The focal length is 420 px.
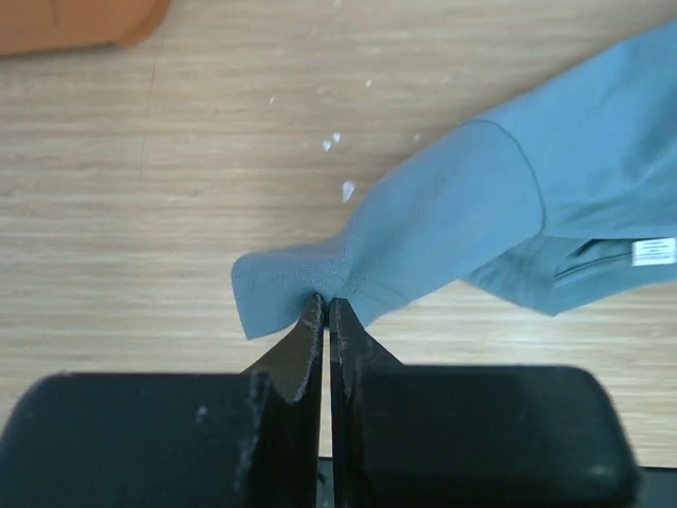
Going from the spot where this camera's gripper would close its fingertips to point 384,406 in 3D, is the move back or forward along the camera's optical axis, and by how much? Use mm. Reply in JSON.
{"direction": "back", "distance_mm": 116}

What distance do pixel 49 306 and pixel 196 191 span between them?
0.539 feet

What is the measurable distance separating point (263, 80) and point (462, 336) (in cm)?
26.7

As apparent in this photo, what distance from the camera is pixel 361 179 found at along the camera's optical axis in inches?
13.44

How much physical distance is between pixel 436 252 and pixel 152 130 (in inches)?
10.20

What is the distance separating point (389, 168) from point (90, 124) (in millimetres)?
258

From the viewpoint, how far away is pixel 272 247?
0.35 metres

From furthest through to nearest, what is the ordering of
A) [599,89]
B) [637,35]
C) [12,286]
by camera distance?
[12,286], [637,35], [599,89]

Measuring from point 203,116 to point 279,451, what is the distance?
0.35m

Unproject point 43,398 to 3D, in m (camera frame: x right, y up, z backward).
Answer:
(-0.023, -0.011, -0.032)

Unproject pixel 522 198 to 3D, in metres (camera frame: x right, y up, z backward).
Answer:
(0.125, 0.040, -0.284)

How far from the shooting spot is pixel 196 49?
346mm

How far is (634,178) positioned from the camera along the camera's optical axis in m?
0.29

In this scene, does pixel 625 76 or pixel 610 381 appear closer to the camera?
pixel 625 76

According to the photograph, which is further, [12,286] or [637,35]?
[12,286]

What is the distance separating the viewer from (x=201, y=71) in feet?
1.14

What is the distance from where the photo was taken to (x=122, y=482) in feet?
0.09

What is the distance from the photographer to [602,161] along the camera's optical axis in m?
0.29

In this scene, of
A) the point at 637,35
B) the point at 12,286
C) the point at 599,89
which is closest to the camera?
the point at 599,89

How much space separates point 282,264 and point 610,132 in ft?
0.87

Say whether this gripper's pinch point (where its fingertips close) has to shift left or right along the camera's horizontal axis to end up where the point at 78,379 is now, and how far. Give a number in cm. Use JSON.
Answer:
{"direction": "left", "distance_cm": 1.8}

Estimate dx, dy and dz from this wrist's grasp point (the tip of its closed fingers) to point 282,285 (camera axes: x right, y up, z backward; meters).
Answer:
(-0.021, 0.006, -0.030)

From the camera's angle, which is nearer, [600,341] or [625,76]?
[625,76]

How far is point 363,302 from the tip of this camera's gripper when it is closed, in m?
0.08

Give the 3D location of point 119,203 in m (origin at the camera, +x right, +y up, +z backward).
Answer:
(-0.188, 0.045, -0.352)

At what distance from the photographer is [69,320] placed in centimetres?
35.5

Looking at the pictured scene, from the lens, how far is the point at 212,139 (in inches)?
13.65
